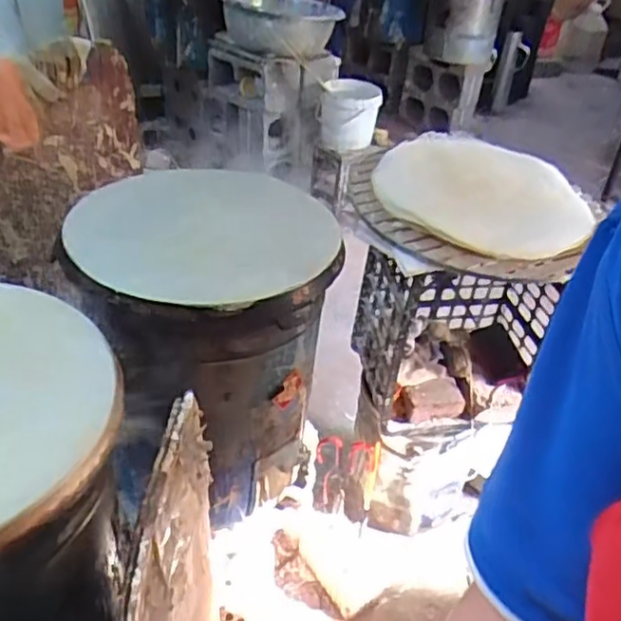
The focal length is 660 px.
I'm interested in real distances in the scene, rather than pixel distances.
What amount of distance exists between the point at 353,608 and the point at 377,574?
9.8cm

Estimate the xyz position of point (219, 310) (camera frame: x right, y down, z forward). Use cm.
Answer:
(-11.3, -0.1, 82.6)

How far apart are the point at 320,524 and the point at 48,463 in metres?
1.034

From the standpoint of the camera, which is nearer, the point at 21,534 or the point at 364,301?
the point at 21,534

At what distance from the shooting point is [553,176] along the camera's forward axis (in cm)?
126.0

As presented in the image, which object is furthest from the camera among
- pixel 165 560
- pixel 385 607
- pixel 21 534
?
pixel 385 607

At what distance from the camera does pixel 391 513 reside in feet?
5.175

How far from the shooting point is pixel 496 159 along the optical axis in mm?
1323

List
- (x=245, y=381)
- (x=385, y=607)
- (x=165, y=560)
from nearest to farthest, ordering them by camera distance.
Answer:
1. (x=165, y=560)
2. (x=245, y=381)
3. (x=385, y=607)

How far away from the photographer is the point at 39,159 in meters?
1.151

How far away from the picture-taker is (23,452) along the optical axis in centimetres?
62.9

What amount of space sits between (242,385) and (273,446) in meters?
0.168

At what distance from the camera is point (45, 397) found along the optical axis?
69.1 cm

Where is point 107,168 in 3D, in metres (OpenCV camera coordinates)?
(-0.412, -0.288, 1.348)

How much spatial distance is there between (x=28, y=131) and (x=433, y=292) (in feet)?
2.905

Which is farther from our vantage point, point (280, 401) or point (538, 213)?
point (538, 213)

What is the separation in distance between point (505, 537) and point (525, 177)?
1.042 meters

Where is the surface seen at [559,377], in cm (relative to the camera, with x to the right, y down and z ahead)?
(11.7, 3.1, 31.2)

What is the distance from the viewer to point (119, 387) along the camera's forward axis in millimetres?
685

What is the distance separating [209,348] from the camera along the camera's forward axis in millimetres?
877

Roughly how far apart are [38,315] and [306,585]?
0.991m

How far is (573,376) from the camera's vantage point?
0.983ft

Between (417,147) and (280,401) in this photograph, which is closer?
(280,401)
